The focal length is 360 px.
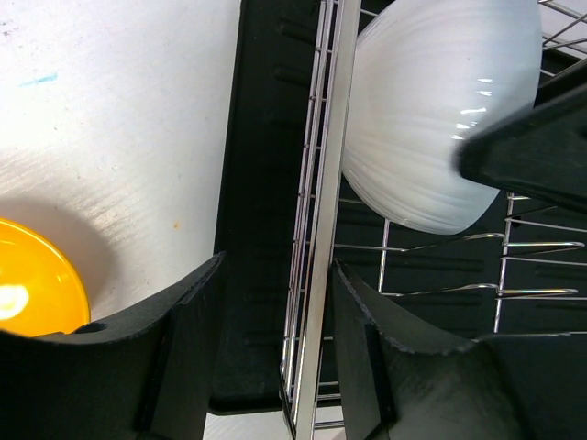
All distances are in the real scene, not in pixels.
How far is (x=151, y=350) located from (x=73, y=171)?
201 millimetres

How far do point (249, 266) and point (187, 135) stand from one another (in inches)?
4.00

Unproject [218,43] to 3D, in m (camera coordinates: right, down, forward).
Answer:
(-0.052, -0.127, 0.252)

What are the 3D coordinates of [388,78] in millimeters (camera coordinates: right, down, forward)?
(37, -56, 138)

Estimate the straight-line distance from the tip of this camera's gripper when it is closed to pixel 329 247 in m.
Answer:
0.025

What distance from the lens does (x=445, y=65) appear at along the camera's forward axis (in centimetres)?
12.7

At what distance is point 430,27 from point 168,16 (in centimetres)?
18.7

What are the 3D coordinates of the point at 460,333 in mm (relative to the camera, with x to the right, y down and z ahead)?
(130, 86, 275)

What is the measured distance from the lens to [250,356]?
0.231 meters

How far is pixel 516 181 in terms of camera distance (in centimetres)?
12.0

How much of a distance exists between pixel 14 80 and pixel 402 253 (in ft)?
0.894

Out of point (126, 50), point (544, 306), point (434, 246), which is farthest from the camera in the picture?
point (544, 306)

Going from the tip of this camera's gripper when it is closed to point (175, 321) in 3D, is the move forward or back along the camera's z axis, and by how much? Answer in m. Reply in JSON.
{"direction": "back", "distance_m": 0.064}

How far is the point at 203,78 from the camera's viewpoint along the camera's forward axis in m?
0.250

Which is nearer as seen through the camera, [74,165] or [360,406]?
[360,406]

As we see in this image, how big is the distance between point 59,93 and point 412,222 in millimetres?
225

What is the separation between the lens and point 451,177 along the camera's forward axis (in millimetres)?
137

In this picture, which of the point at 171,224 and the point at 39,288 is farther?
the point at 171,224

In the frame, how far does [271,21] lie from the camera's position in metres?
0.228

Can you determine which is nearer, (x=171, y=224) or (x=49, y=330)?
(x=49, y=330)

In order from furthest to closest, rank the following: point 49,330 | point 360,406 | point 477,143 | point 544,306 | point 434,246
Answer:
point 544,306 → point 434,246 → point 49,330 → point 477,143 → point 360,406

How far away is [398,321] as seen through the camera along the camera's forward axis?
0.082 meters

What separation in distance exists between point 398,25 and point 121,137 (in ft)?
0.602

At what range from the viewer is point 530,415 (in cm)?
3.0

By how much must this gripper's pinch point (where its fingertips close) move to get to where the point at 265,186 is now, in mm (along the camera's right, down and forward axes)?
(-11, -41, 82)

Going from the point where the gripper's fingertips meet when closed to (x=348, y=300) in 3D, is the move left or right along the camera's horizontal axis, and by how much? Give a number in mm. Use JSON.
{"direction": "right", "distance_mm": 22}

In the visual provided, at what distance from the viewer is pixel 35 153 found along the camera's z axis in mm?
221
